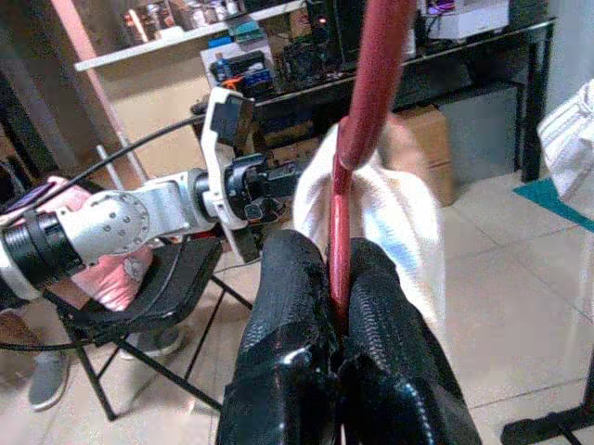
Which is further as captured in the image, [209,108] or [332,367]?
[209,108]

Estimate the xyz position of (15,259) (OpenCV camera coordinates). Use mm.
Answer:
(-229, 36, 302)

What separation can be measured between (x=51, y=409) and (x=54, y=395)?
6.5 cm

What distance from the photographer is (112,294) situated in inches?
38.19

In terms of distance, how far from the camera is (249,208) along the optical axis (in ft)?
1.01

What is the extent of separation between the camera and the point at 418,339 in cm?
6.2

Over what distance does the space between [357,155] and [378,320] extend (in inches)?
1.16

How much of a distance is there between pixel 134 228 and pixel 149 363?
77.4cm

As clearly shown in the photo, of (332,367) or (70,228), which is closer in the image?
(332,367)

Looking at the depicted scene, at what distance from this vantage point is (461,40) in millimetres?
1391

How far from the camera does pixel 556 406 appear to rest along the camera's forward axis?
833mm

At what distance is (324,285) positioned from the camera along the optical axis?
7.2cm

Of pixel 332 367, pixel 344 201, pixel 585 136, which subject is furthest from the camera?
pixel 585 136

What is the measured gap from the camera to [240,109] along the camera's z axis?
0.976 ft

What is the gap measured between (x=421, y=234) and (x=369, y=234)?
2.5cm

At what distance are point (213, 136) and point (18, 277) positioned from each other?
0.20m

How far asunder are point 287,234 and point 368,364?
37 mm

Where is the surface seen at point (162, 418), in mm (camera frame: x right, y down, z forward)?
(-399, 608, 1105)

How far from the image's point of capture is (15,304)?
1.056ft

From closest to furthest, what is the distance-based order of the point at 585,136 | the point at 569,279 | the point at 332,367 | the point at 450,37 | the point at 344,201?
the point at 332,367 → the point at 344,201 → the point at 585,136 → the point at 569,279 → the point at 450,37

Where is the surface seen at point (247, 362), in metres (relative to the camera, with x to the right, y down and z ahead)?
(-0.008, 0.024, 0.060)

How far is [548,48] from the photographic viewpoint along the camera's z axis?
54.03 inches

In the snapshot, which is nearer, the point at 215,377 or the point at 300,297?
the point at 300,297
